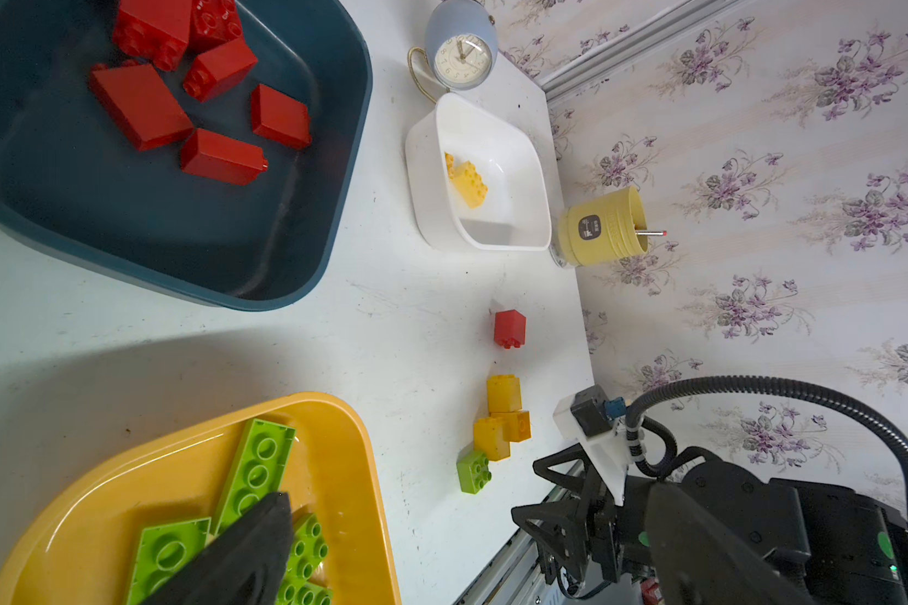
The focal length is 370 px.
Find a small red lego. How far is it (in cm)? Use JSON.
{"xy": [222, 66], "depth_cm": 24.8}
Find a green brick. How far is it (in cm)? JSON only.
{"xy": [475, 475], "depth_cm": 41.3}
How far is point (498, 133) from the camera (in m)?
0.506
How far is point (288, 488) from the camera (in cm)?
26.8
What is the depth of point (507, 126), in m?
0.499
